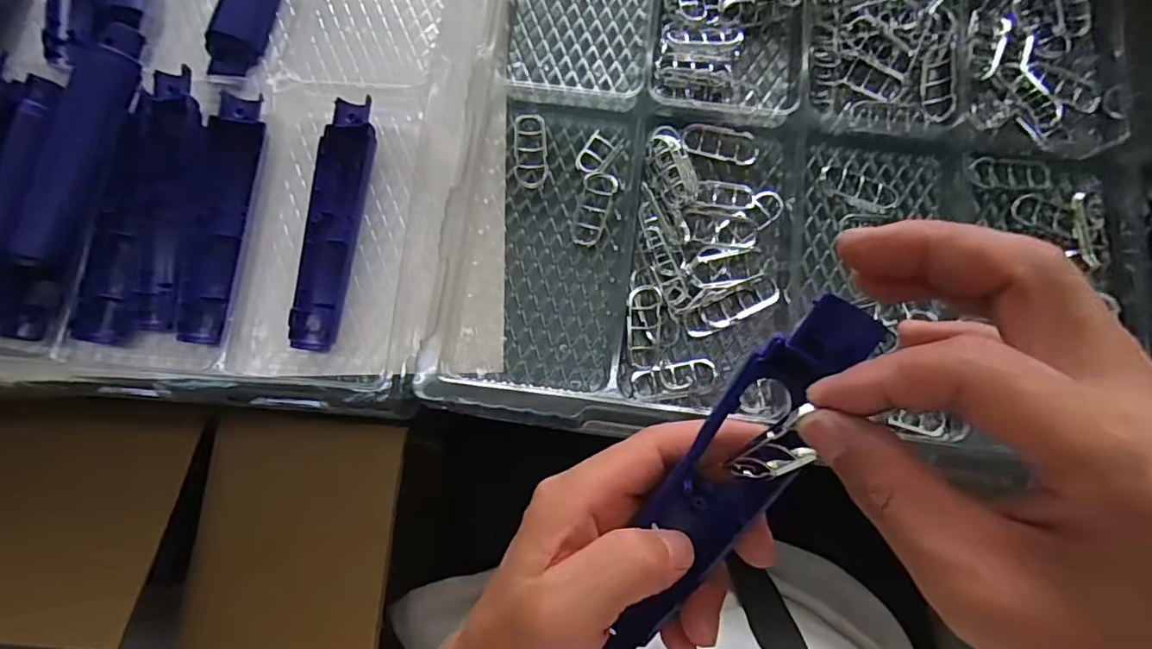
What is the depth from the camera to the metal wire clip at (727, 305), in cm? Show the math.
Opposite edges: (684, 329), (777, 286)
Real span parallel to the image plane ≈ 6.5 cm
Apparent span = √((777 - 684)² + (329 - 286)²) = 102 px
Focal length ≈ 570 px
Distance = focal length × real span / apparent span = 570 × 6.5 / 102 = 36.3 cm
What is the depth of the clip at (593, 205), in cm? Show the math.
Opposite edges: (604, 172), (585, 248)
Real span parallel to the image plane ≈ 5.2 cm
Apparent span = √((604 - 585)² + (248 - 172)²) = 78 px
Distance = focal length × real span / apparent span = 570 × 5.2 / 78 = 38.0 cm
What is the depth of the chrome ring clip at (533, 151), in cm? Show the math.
Opposite edges: (530, 114), (530, 189)
Real span parallel to the image plane ≈ 5.1 cm
Apparent span = 189 - 114 = 75 px
Distance = focal length × real span / apparent span = 570 × 5.1 / 75 = 38.8 cm
